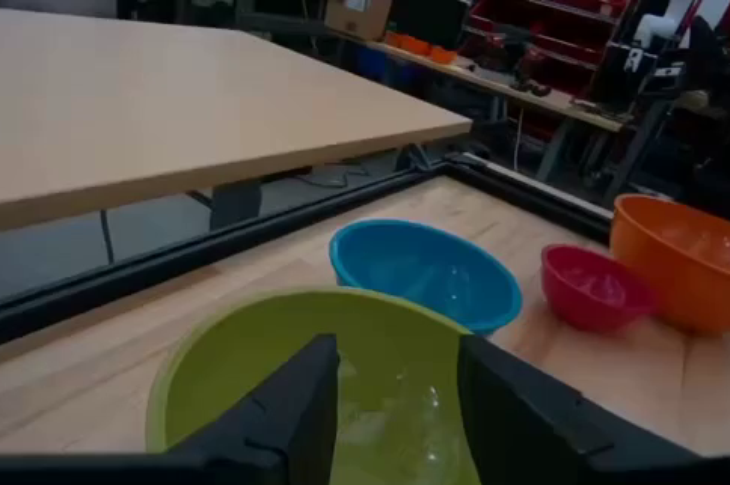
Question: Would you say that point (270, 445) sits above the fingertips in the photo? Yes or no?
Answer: no

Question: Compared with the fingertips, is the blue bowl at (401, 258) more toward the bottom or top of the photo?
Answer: top

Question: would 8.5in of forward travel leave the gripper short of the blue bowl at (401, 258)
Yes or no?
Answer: yes

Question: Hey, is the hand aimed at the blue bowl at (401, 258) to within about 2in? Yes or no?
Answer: no

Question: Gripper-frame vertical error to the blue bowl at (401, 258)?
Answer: down: 3.1in

